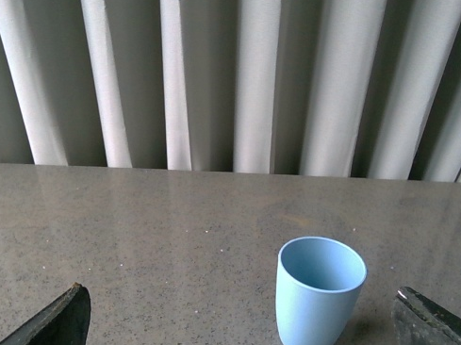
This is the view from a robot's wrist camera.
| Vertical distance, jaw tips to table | 24.1 cm |
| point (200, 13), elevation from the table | 28.1 cm |
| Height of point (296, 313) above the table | 6.6 cm |
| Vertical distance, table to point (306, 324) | 5.4 cm |
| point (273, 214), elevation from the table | 0.0 cm |
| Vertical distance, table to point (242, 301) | 0.0 cm |
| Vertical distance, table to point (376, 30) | 26.2 cm |
